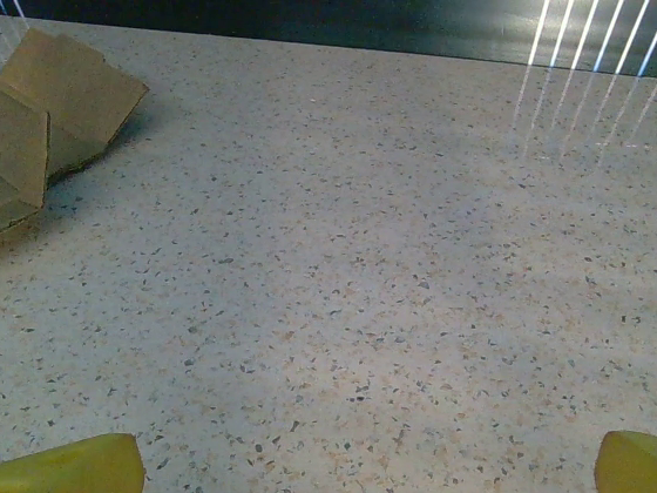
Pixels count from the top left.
the cardboard located at 58,105 horizontal side vs hand: left
Wrist-cam up/down from the tool axis toward the cardboard located at 58,105: up
